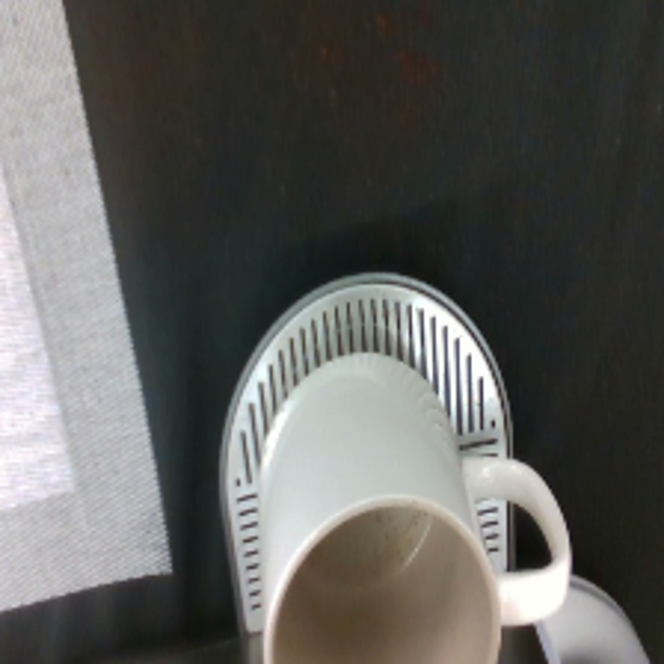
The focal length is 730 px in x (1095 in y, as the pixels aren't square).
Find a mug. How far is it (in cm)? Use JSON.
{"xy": [372, 546], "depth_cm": 37.3}
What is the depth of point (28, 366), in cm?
36.3
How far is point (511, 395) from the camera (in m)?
0.390
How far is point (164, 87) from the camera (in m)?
0.331
